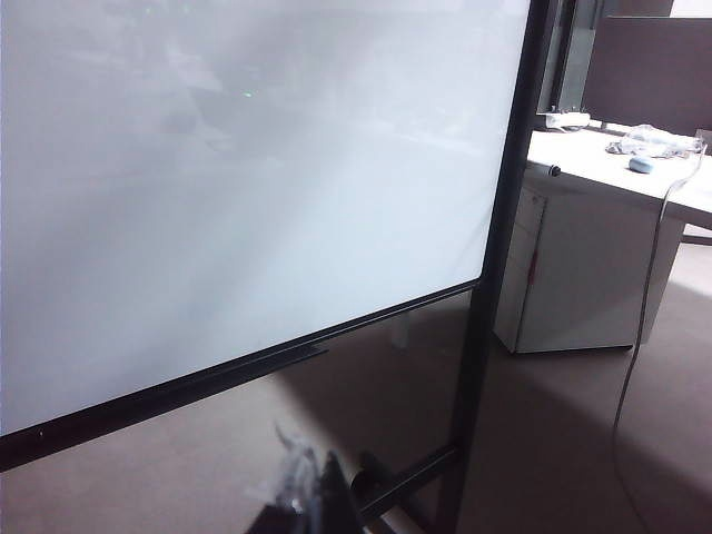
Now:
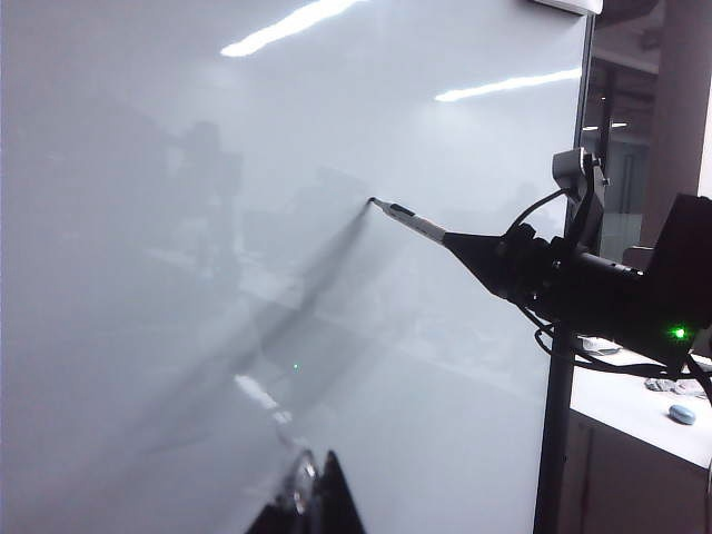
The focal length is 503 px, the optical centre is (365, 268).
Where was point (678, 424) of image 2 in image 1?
[635, 173]
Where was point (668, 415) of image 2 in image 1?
[626, 168]
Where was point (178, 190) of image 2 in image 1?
out of view
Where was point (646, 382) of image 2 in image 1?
[607, 146]
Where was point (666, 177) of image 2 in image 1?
out of view
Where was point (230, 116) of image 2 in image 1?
out of view
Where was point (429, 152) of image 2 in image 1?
out of view
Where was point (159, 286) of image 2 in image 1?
out of view
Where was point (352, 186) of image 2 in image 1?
out of view
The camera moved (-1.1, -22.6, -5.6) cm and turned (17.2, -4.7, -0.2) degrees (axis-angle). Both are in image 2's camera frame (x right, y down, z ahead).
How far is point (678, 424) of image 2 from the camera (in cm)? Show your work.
In image 1: (635, 173)
Lens distortion: small
Corrected for the turn = (635, 173) rotated by (-17.2, 4.7, 0.2) degrees = (687, 326)
Shift in y = 326 − 424 = -98 px
Pixels from centre = 326 − 268 = 58 px
Depth = (focal length × move down − pixels from centre × move ahead) / shift = (503 × (-22.6) − 58 × (-5.6)) / (-98) = (-11367.8 − (-324.8)) / (-98) = -11043 / (-98) = 112.7 cm
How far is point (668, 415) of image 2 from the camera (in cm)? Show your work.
In image 1: (626, 168)
Lens distortion: small
Corrected for the turn = (626, 168) rotated by (-17.2, 4.7, 0.2) degrees = (677, 320)
Shift in y = 320 − 415 = -95 px
Pixels from centre = 320 − 268 = 52 px
Depth = (focal length × move down − pixels from centre × move ahead) / shift = (503 × (-22.6) − 52 × (-5.6)) / (-95) = (-11367.8 − (-291.2)) / (-95) = -11076.6 / (-95) = 116.6 cm
